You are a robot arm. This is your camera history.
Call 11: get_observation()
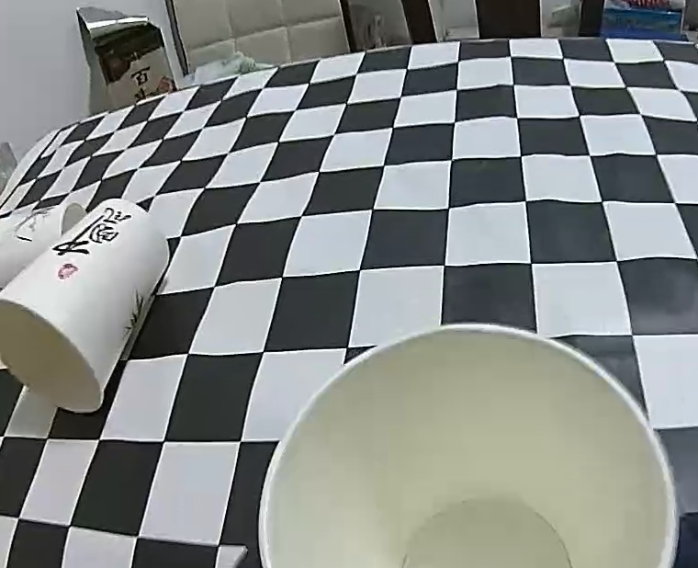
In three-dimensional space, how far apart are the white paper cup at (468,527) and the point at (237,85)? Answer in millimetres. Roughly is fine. 441
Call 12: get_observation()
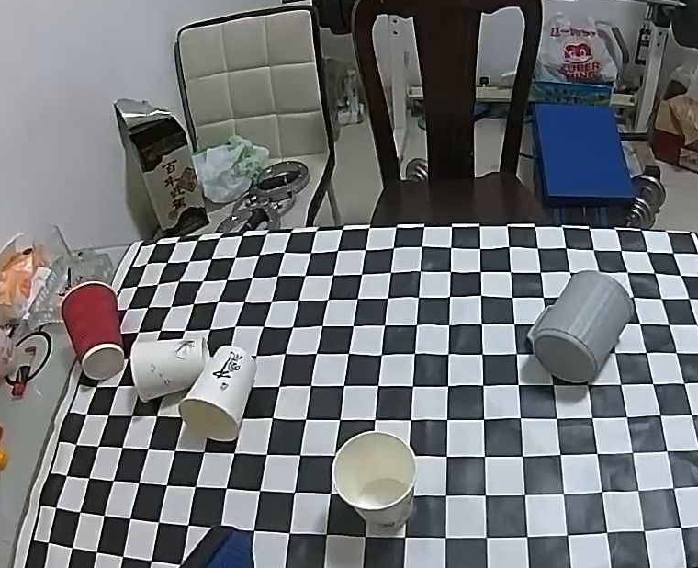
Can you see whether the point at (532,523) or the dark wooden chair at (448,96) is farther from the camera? dark wooden chair at (448,96)
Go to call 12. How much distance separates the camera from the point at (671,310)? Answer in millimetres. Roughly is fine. 655
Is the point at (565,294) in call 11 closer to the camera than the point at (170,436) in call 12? yes
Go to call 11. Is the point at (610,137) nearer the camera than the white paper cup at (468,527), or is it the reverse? white paper cup at (468,527)
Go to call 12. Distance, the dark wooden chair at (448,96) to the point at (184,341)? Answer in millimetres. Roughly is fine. 942
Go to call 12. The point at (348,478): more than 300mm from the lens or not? yes
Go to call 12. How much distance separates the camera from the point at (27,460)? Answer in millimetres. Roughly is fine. 678
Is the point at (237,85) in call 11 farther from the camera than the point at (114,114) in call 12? no
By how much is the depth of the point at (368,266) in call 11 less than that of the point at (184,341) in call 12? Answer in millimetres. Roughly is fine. 409
